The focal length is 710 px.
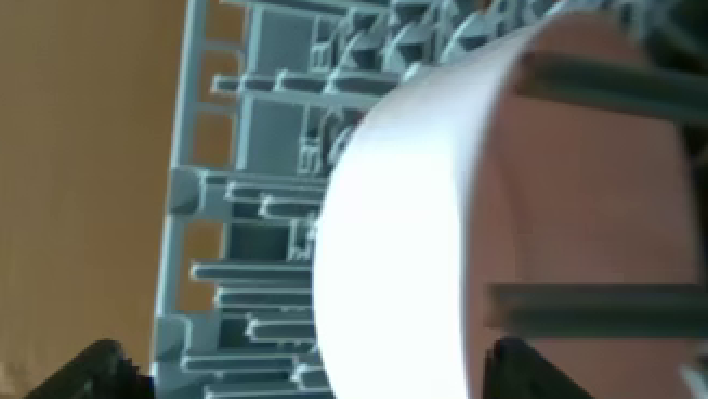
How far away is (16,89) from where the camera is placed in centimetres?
56.0

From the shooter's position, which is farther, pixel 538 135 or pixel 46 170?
pixel 46 170

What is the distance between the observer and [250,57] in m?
0.444

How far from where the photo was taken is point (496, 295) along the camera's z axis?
154mm

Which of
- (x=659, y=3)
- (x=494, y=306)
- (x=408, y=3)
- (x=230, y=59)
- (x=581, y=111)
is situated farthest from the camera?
(x=230, y=59)

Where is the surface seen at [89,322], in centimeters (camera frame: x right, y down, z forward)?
(-23.5, 10.8, 62.0)

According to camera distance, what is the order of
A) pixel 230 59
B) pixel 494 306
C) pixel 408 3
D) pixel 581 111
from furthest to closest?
pixel 230 59 → pixel 408 3 → pixel 581 111 → pixel 494 306

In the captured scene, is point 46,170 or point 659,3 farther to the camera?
point 46,170

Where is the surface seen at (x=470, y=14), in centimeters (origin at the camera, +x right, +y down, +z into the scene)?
(5.1, -8.2, 31.0)

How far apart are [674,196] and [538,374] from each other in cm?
12.9

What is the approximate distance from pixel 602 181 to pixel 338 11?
26.6 cm

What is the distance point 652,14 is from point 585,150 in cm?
6.7

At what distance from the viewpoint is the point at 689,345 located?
0.624ft

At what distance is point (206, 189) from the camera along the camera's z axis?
17.52 inches

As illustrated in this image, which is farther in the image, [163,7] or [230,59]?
[163,7]

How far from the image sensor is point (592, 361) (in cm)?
17.5

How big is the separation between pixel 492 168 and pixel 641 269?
57 millimetres

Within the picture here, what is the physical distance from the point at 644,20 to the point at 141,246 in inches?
19.90

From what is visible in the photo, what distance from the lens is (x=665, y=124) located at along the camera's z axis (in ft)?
0.637

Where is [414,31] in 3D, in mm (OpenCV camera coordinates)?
(29, -82, 340)

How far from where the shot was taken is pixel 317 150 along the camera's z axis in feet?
1.477

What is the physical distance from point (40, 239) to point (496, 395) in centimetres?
57.4

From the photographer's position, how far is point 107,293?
0.622 m
